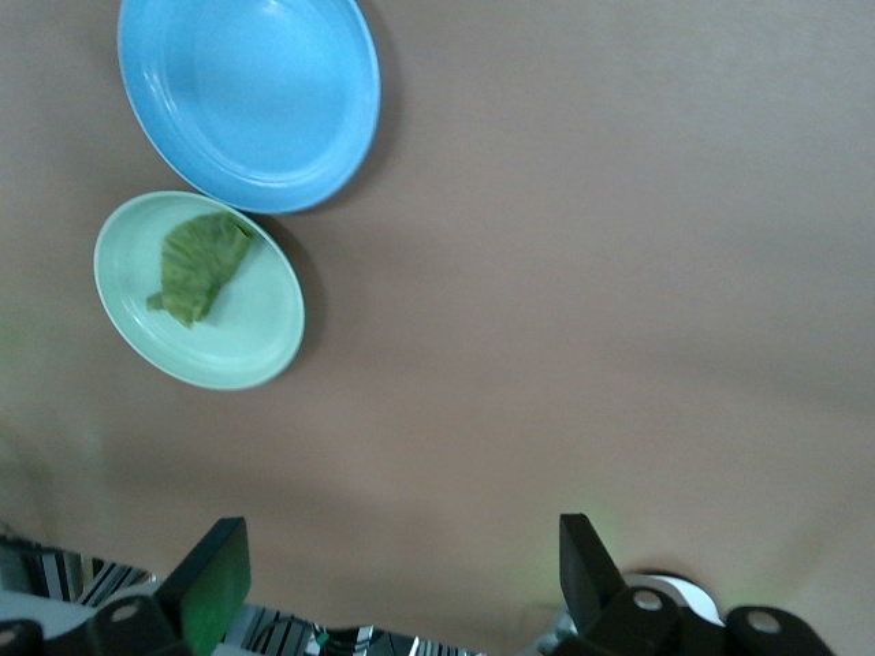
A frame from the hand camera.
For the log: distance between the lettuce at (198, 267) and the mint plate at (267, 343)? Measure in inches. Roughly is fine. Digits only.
4

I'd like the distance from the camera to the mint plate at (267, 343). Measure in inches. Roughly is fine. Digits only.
20

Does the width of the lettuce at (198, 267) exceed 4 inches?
No.

